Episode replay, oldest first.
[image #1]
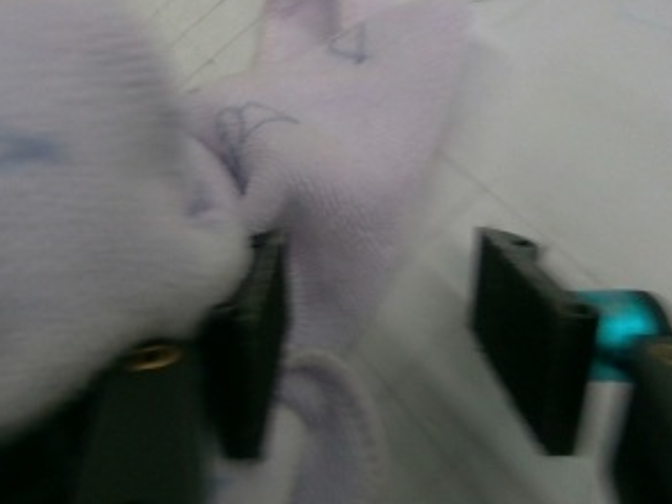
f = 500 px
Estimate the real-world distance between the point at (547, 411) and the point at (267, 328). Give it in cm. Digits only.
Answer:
4.3
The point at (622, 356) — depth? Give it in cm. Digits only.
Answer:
6.7
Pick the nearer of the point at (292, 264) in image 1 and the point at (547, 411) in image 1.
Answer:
point at (547, 411) in image 1
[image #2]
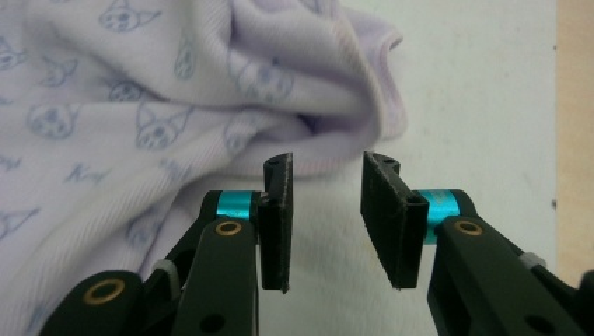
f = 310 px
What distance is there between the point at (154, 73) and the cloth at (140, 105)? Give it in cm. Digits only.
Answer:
1.5
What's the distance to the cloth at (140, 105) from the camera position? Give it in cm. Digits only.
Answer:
12.6
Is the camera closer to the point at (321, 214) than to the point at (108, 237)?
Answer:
No.
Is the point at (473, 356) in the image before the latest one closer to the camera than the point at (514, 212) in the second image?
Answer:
Yes.
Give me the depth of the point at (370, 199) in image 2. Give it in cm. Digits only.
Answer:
9.6
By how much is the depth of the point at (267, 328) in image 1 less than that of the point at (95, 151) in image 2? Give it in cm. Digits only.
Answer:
3.9
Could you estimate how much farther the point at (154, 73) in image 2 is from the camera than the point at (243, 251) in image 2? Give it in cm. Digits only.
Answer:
6.6
